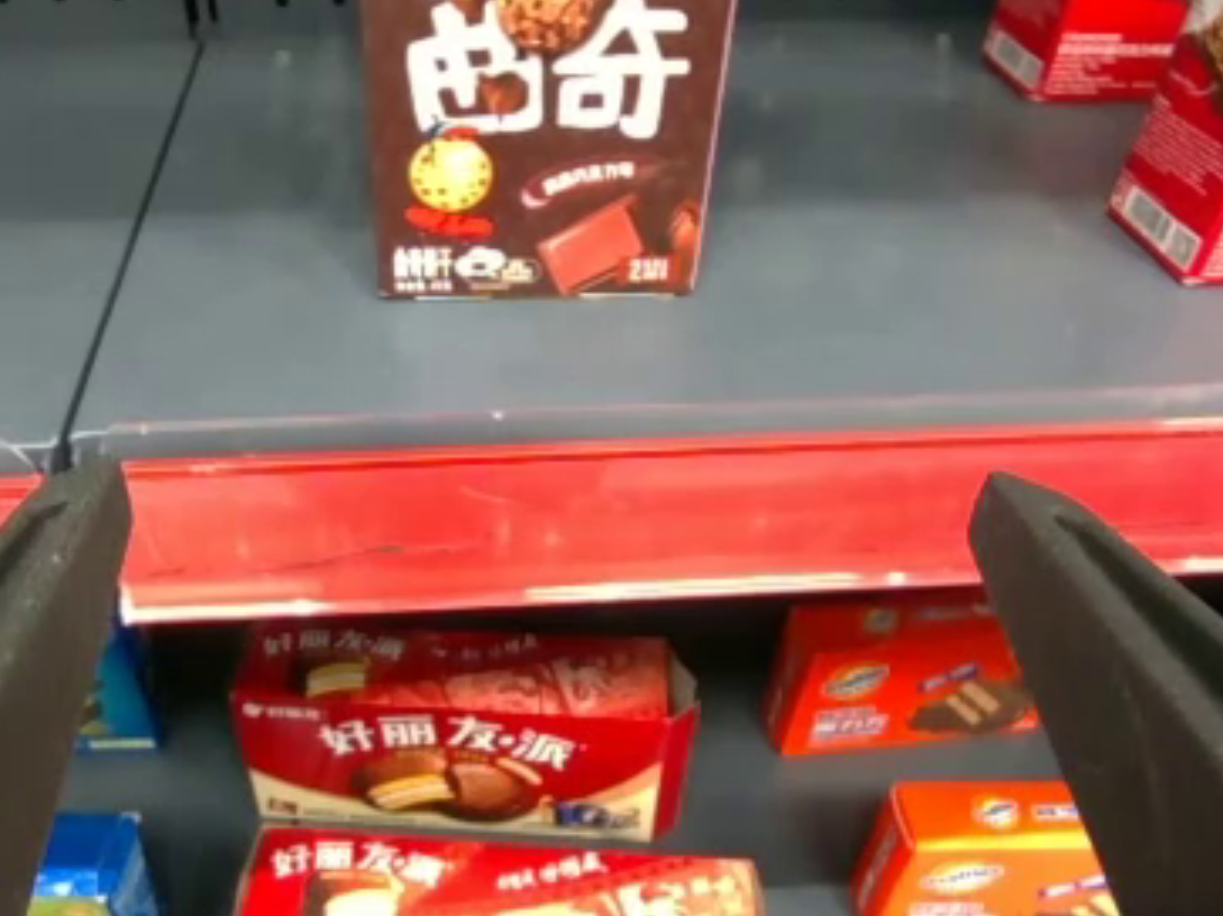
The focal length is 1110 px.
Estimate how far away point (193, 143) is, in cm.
41.1
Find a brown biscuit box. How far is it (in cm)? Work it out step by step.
Pixel: (547, 28)
Edge pixels: (368, 111), (715, 111)
Size in the image = 715 - 368 = 347 px
Physical size: about 8.9 cm
Depth = focal length * physical size / size in the image = 1110 * 8.9 / 347 = 28.5 cm
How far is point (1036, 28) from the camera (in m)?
0.42
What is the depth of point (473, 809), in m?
0.65
